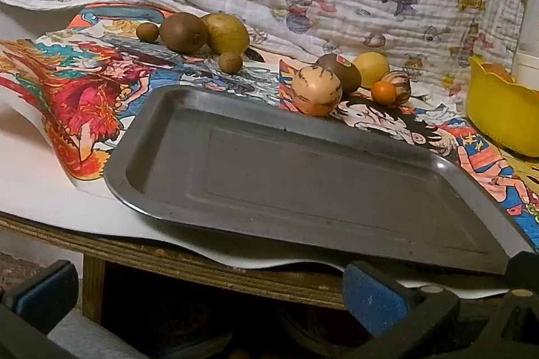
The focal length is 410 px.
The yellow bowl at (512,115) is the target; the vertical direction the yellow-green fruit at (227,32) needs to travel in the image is down.
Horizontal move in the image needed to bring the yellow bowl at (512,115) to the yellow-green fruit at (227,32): left.
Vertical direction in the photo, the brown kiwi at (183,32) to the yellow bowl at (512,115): down.
